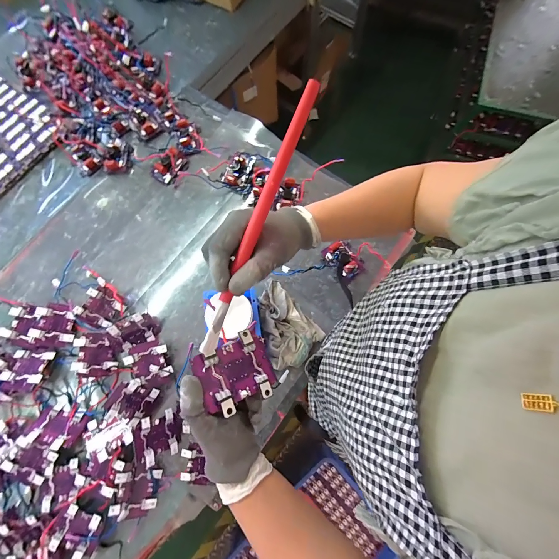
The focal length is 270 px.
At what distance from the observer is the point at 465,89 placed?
126.4 cm

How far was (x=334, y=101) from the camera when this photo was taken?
1.568 m

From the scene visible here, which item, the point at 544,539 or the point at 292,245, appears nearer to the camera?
the point at 544,539

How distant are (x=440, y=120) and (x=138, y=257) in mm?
1515

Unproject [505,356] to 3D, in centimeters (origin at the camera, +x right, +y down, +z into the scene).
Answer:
(15.0, 5.1, 18.2)

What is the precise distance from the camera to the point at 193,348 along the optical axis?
0.628 m

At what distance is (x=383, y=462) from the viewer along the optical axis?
22.2 cm

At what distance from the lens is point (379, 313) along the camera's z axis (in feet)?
0.971

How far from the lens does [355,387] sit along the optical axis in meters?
0.289

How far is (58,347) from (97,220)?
329mm

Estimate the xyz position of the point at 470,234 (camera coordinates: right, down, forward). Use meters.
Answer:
(0.184, -0.043, 0.264)

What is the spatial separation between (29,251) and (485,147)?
5.706 ft

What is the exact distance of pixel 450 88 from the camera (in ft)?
4.340

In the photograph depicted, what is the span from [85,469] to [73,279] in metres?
0.427

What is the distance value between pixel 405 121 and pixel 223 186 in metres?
1.208

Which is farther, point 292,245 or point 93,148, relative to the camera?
point 93,148

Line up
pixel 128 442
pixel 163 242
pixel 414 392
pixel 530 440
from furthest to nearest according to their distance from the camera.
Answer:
1. pixel 163 242
2. pixel 128 442
3. pixel 414 392
4. pixel 530 440

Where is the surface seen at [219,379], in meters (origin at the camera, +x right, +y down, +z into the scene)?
(-0.069, 0.114, 0.307)

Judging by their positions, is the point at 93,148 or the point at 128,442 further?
the point at 93,148

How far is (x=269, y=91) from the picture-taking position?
4.258 feet

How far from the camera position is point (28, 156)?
745 millimetres

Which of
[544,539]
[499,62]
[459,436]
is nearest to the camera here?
[544,539]

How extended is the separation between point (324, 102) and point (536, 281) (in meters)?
1.746
